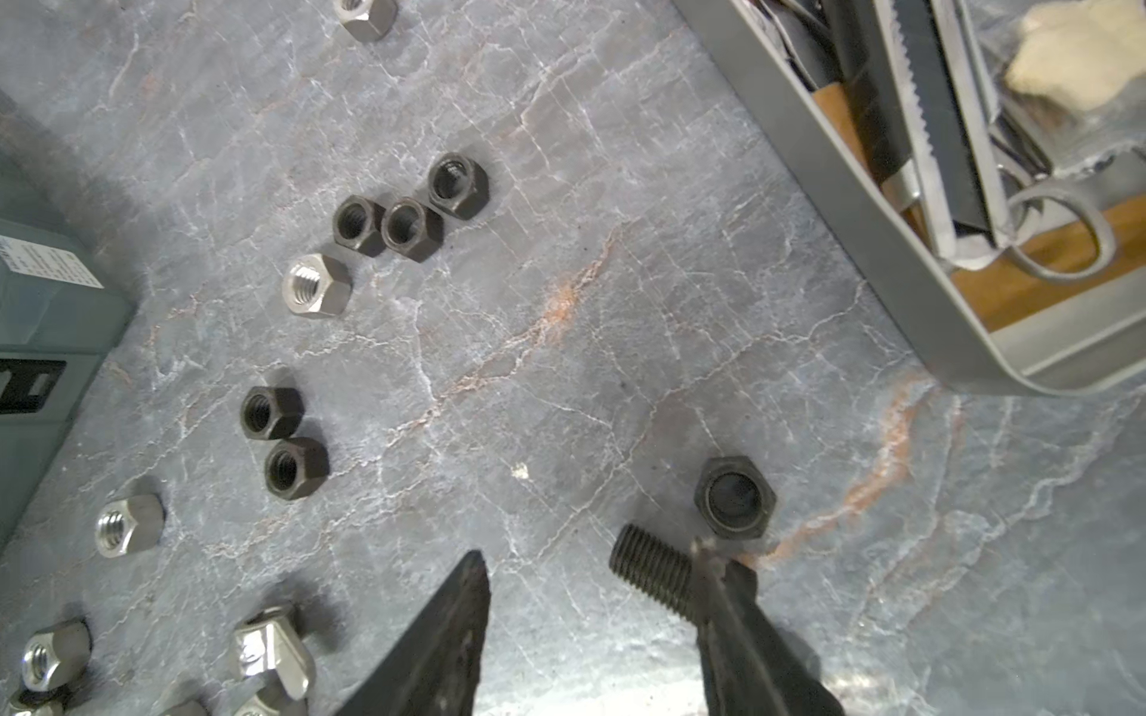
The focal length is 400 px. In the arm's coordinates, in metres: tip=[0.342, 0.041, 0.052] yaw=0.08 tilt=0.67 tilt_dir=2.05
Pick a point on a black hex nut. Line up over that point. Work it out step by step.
Black hex nut: at (735, 496)
Going straight down, the gripper lands at: (618, 528)
Offset right in the image ~ 0.036 m
Offset up in the image ~ 0.011 m
Image right, in the arm's axes = (cos(yaw), sin(yaw)) = (cos(0.08), sin(0.08)) = (0.997, 0.080)
Image up, in the arm's axes = (-sin(yaw), cos(yaw)) = (-0.080, 0.997)
Move = offset right * image right + offset up * image up = 0.036 * (0.997, 0.080) + 0.011 * (-0.080, 0.997) = (0.035, 0.014) m
Goal = tip + move = (0.342, 0.041) + (0.035, 0.014) = (0.377, 0.055) m
Distance to move = sqrt(0.035**2 + 0.014**2) = 0.038 m
Lined up before moving (within 0.02 m)? 0.038 >= 0.02, so no
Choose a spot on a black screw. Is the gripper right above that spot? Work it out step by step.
Black screw: at (651, 579)
Going straight down, the gripper lands at: (618, 528)
Offset right in the image ~ 0.011 m
Offset up in the image ~ -0.011 m
Image right, in the arm's axes = (cos(yaw), sin(yaw)) = (cos(0.08), sin(0.08)) = (0.997, 0.080)
Image up, in the arm's axes = (-sin(yaw), cos(yaw)) = (-0.080, 0.997)
Move = offset right * image right + offset up * image up = 0.011 * (0.997, 0.080) + (-0.011) * (-0.080, 0.997) = (0.012, -0.010) m
Goal = tip + move = (0.342, 0.041) + (0.012, -0.010) = (0.354, 0.031) m
Distance to move = sqrt(0.012**2 + (-0.010)**2) = 0.016 m
Lined up (within 0.02 m)? 0.016 < 0.02, so yes
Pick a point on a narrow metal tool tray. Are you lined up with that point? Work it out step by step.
Narrow metal tool tray: at (869, 248)
Going straight down, the gripper lands at: (618, 528)
Offset right in the image ~ 0.074 m
Offset up in the image ~ 0.077 m
Image right, in the arm's axes = (cos(yaw), sin(yaw)) = (cos(0.08), sin(0.08)) = (0.997, 0.080)
Image up, in the arm's axes = (-sin(yaw), cos(yaw)) = (-0.080, 0.997)
Move = offset right * image right + offset up * image up = 0.074 * (0.997, 0.080) + 0.077 * (-0.080, 0.997) = (0.068, 0.083) m
Goal = tip + move = (0.342, 0.041) + (0.068, 0.083) = (0.410, 0.124) m
Distance to move = sqrt(0.068**2 + 0.083**2) = 0.107 m
Lined up (within 0.02 m)? 0.107 >= 0.02, so no
